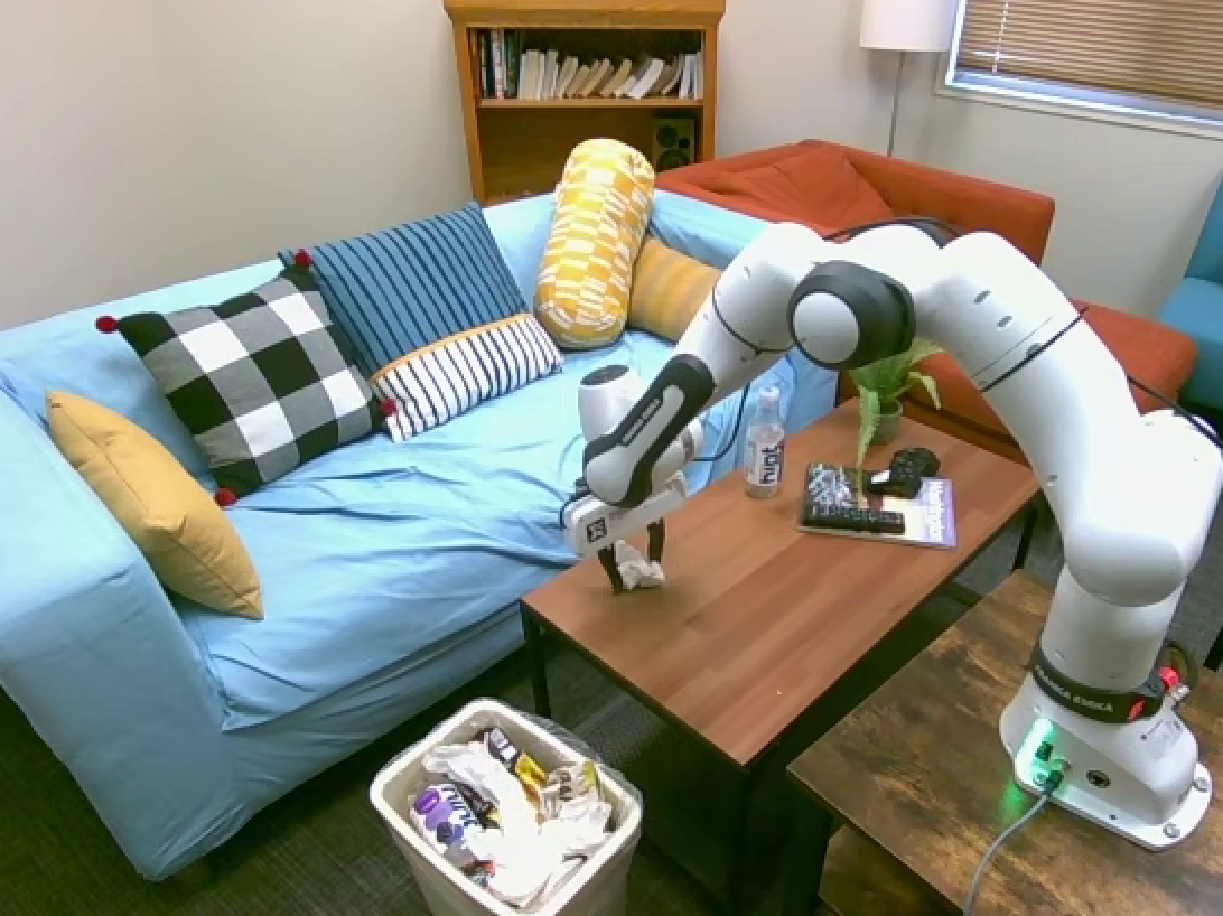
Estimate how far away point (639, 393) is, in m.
1.156
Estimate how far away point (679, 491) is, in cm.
132.8
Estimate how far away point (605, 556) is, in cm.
129.8
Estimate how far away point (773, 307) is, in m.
0.917
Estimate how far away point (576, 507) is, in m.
1.237
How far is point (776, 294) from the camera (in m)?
0.908
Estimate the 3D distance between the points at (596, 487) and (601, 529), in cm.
17.2
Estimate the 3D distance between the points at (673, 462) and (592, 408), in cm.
13.6
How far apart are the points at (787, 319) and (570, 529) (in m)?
0.476
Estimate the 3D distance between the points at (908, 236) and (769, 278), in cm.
14.1
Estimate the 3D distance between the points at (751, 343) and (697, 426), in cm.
22.2
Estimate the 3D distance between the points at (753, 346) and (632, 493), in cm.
24.6
